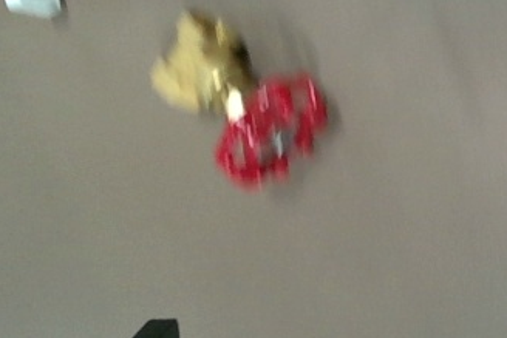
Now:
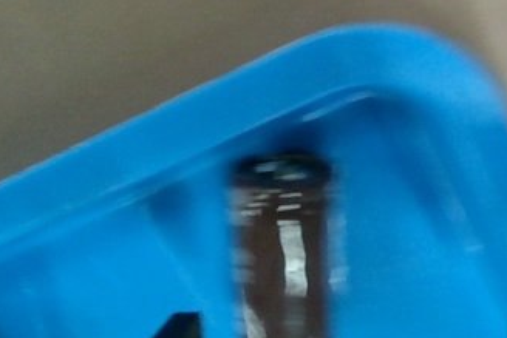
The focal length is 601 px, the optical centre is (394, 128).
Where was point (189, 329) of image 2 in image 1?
on the gripper
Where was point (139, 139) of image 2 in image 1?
out of view
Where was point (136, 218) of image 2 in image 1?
out of view
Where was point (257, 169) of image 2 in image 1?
out of view
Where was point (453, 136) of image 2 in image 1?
out of view
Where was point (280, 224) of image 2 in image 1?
out of view
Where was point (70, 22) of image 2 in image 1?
out of view
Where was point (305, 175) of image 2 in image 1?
out of view
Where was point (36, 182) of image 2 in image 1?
out of view
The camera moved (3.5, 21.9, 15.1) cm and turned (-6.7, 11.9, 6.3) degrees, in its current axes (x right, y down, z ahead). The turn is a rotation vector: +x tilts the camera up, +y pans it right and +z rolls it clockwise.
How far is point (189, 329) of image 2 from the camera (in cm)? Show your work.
Match in image 1: it moves with the camera, so can't triangulate
Estimated depth ~ 14.4 cm
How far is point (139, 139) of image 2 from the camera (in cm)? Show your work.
Match in image 1: out of view, so can't triangulate
Estimated depth ~ 14.2 cm
